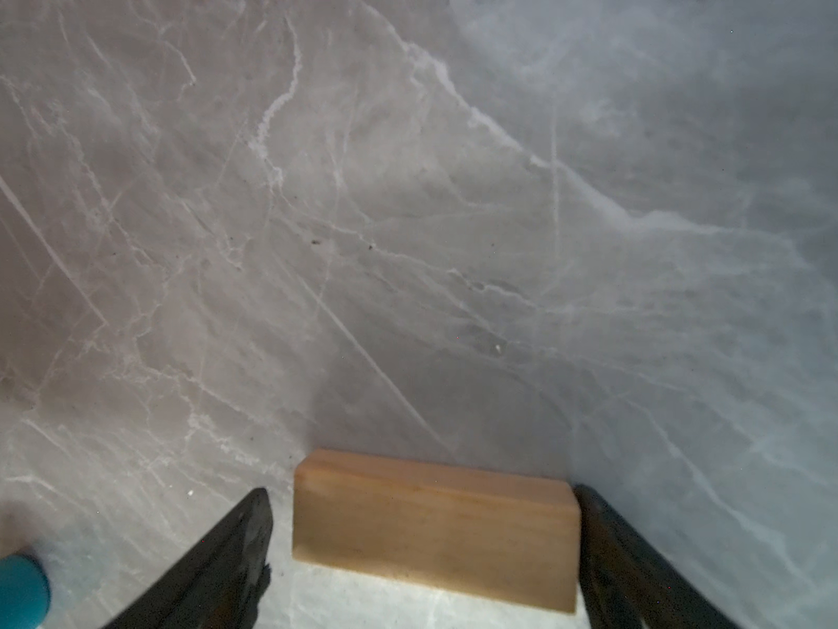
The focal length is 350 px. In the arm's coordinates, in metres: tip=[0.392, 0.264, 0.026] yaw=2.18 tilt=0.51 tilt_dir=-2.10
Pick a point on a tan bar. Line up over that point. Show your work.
Tan bar: at (435, 531)
Where the gripper would land: (416, 506)
Gap right in the image ≈ 0.006 m
Gap up in the image ≈ -0.003 m
Image right, in the arm's axes = (cos(yaw), sin(yaw)) = (cos(2.18), sin(2.18)) = (-0.572, 0.820)
Image up, in the arm's axes = (-sin(yaw), cos(yaw)) = (-0.820, -0.572)
Move = gap right · image right + gap up · image up = 0.006 · (-0.572, 0.820) + (-0.003) · (-0.820, -0.572) = (-0.001, 0.007) m
New position = tip + move = (0.392, 0.264) + (-0.001, 0.007) = (0.391, 0.271) m
Distance to move = √((-0.001)² + 0.007²) = 0.007 m
Already lined up (within 0.02 m)? 0.007 < 0.02, so yes
